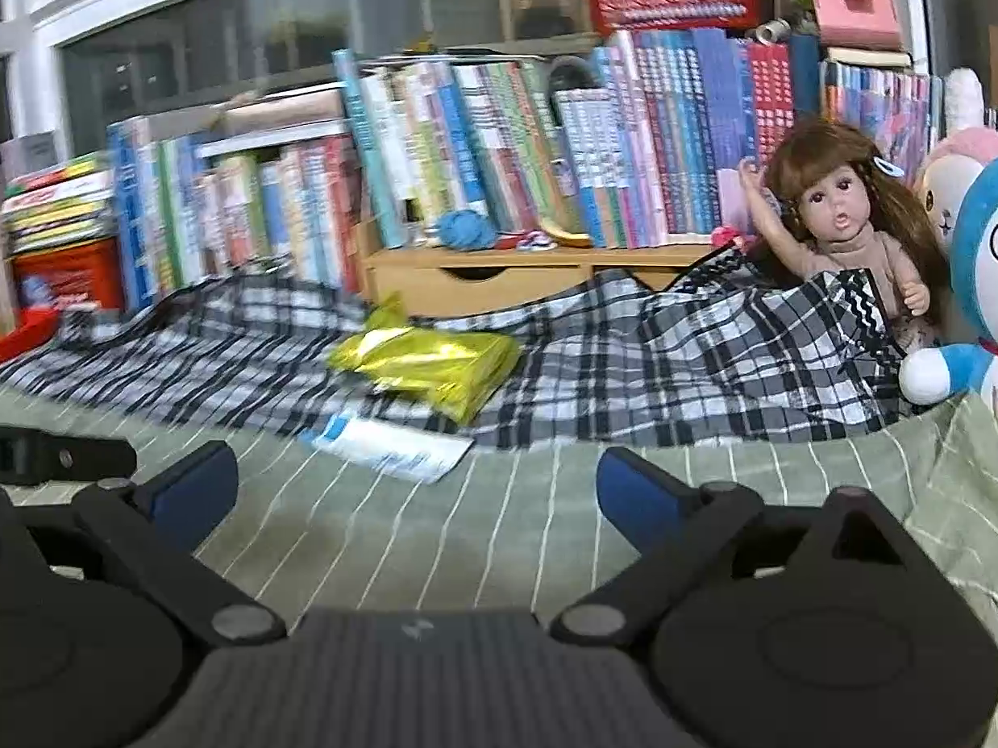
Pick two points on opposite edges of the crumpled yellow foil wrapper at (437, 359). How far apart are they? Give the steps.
Actual span ~ 13.0 cm
Endpoints: (365, 327), (499, 387)
Span in pixels = sqrt((499 - 365)**2 + (387 - 327)**2) = 147 px
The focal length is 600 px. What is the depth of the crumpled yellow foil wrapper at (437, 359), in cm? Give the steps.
Distance from the camera = focal length * actual span / span in pixels = 600 * 13.0 / 147 = 53.1 cm
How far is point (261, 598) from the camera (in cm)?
30.0
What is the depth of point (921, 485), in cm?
25.6
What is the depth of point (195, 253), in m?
0.766
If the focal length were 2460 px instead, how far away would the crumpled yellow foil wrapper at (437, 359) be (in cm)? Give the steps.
Distance from the camera = focal length * actual span / span in pixels = 2460 * 13.0 / 147 = 217.6 cm
